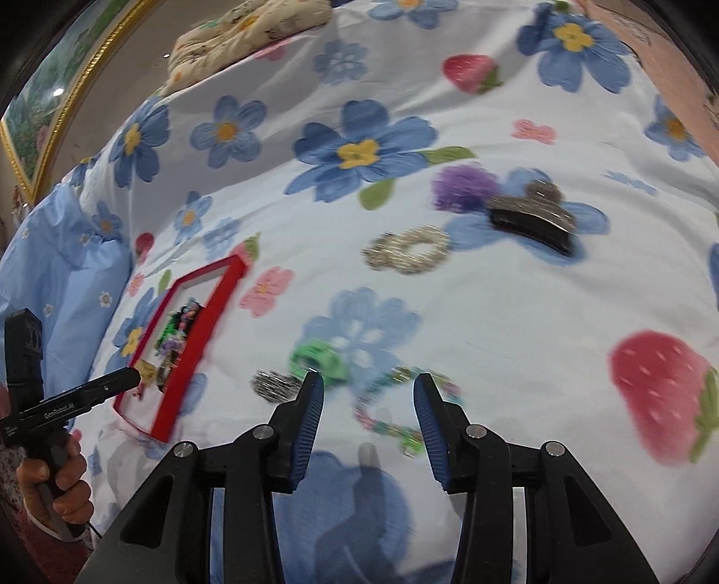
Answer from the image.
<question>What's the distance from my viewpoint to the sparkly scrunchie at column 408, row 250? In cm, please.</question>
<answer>The depth is 26.3 centimetres.</answer>
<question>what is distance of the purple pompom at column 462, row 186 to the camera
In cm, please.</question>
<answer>26.5 centimetres or so.</answer>
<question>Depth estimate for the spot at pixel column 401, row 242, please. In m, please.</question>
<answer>The spot at pixel column 401, row 242 sits about 0.268 metres away.</answer>
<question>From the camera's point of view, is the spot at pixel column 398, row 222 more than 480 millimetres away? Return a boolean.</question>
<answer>False</answer>
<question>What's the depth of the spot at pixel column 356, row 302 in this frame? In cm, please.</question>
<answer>Approximately 25.2 centimetres.</answer>
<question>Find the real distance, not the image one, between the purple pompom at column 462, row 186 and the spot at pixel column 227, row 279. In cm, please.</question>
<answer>Roughly 33.1 centimetres.</answer>
